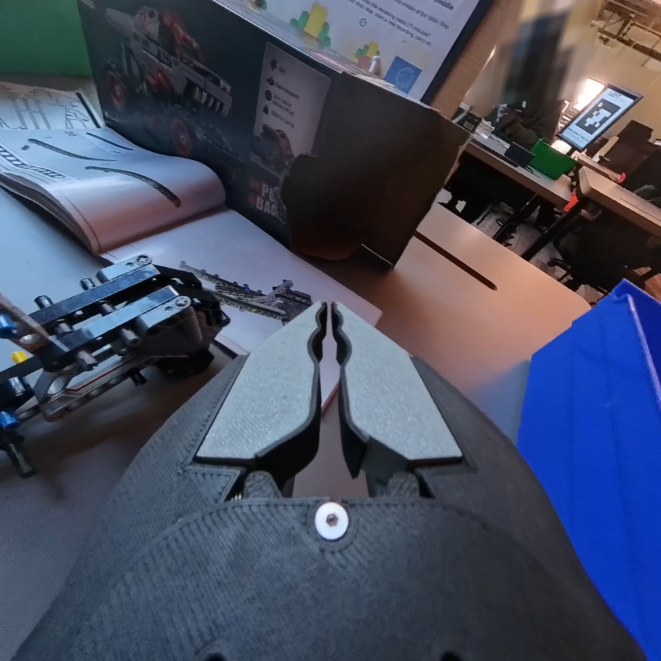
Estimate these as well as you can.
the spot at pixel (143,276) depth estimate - 5 inches
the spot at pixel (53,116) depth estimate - 11 inches
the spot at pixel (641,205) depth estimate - 55 inches
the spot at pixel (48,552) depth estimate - 4 inches
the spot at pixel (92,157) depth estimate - 10 inches
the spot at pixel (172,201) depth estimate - 9 inches
